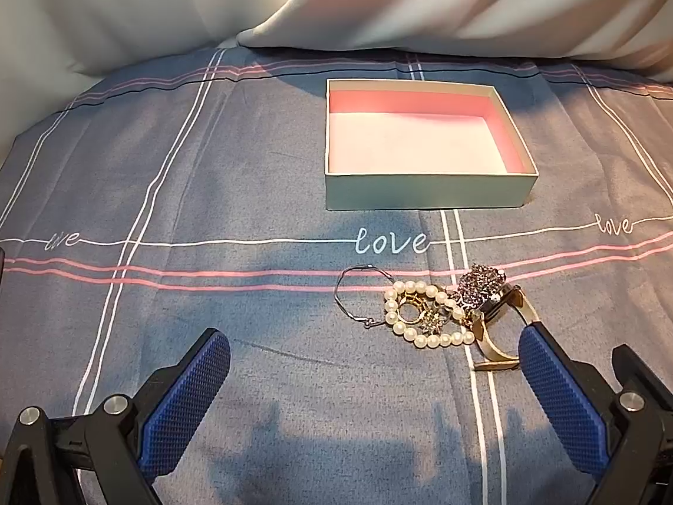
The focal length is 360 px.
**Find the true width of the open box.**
215 mm

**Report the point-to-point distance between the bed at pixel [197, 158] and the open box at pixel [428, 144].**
262 mm

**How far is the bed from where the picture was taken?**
370 mm

